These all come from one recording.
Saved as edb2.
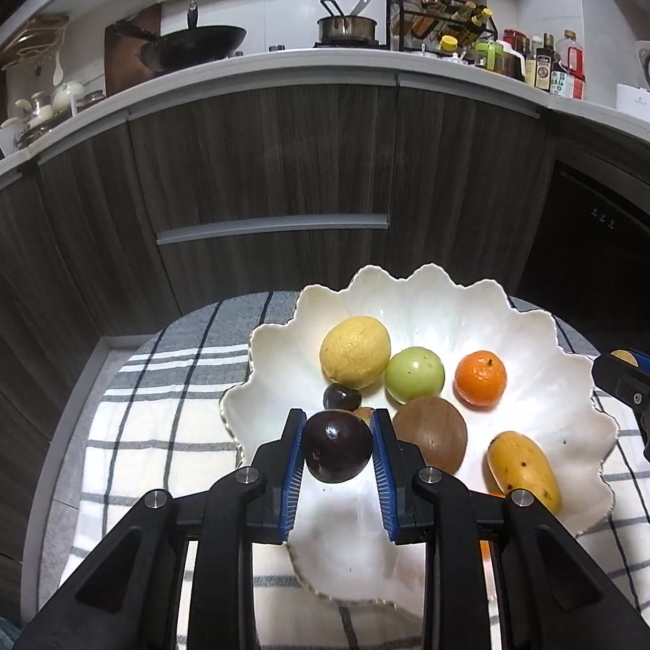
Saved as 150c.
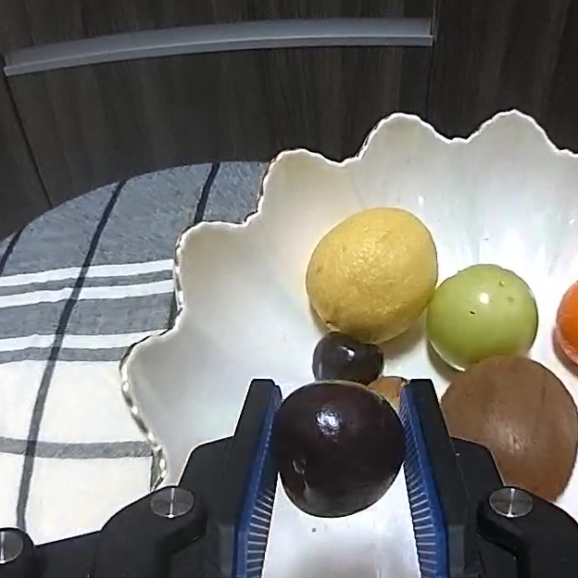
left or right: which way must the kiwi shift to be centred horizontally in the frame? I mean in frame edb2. Left.
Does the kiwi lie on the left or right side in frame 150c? Right.
